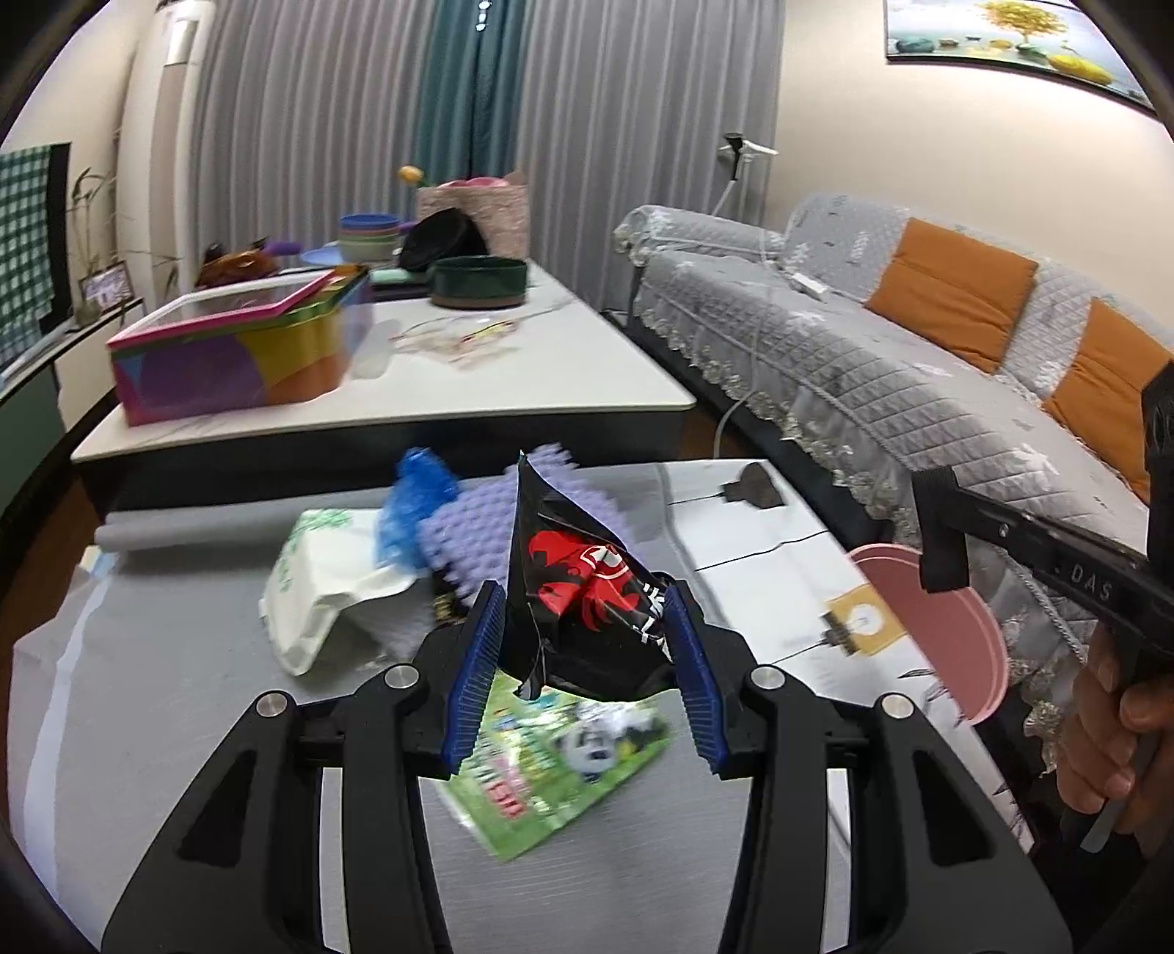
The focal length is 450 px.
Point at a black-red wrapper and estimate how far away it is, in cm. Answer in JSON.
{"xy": [585, 607], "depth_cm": 10.7}
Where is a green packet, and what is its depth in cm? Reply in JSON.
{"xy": [548, 756], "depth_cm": 19.8}
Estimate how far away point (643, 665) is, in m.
0.104
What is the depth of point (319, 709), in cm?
6.7
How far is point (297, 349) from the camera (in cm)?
28.1
